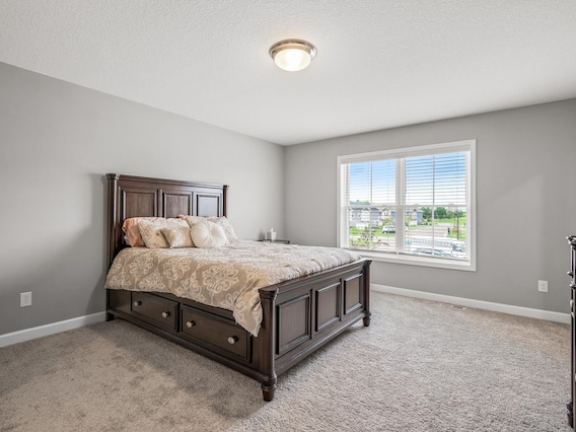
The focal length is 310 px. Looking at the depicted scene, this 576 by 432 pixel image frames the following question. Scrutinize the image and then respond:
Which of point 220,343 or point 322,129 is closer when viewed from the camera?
point 220,343

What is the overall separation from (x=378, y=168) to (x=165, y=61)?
11.1 feet

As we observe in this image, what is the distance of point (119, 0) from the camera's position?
1.84 metres

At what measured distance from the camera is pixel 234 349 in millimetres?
2163

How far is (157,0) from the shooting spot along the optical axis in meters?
1.84

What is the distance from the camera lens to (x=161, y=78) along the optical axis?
290 centimetres

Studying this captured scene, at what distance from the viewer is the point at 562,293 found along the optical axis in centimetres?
345

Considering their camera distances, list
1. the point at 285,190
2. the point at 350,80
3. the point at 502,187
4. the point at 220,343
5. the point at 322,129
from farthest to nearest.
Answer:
the point at 285,190 → the point at 322,129 → the point at 502,187 → the point at 350,80 → the point at 220,343

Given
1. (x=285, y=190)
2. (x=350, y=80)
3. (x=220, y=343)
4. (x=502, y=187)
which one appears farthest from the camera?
(x=285, y=190)

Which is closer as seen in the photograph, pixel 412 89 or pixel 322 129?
pixel 412 89

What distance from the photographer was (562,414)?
6.07ft

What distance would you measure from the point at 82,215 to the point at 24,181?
0.57m

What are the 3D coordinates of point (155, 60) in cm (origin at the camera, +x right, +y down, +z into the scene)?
(-112, -131, 256)

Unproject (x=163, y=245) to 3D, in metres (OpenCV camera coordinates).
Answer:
(-1.32, 0.32, 3.22)

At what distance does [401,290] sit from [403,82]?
9.32 ft

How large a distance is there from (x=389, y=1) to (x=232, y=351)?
2.49 m

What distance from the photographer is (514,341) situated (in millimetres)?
2913

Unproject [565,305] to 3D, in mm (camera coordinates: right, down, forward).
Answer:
(3016, 978, 3437)

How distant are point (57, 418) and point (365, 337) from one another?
2408mm

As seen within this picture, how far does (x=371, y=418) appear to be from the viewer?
5.86ft

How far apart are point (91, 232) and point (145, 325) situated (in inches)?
46.4

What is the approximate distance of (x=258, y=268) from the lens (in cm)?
216
